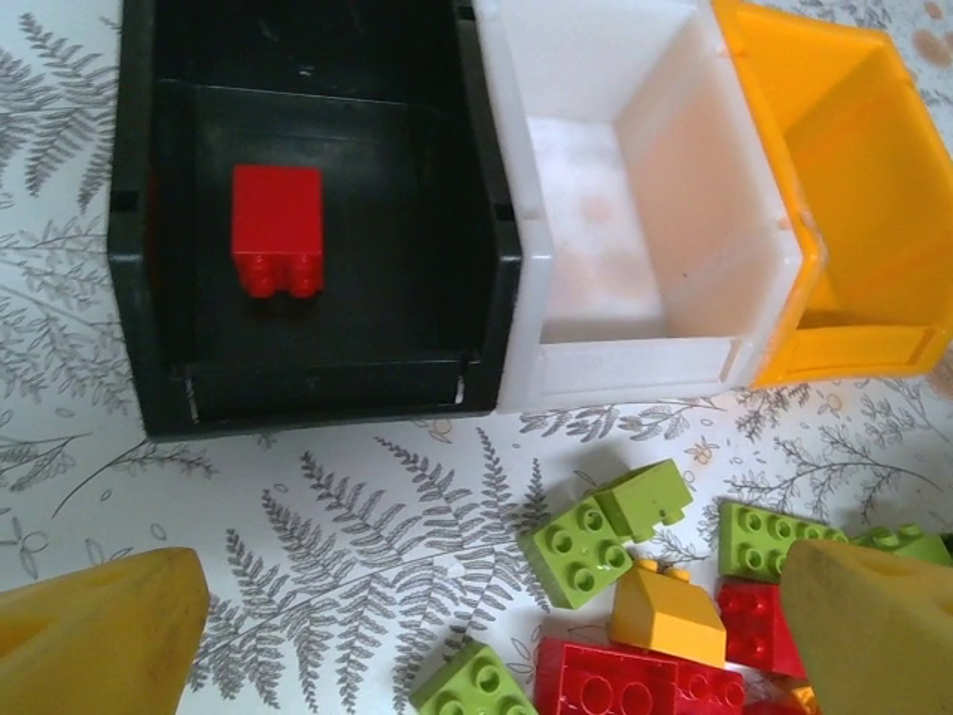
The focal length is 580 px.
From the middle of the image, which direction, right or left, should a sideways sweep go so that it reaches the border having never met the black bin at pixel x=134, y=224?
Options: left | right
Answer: right
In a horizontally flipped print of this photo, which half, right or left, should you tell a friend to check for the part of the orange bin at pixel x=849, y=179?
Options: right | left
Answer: left
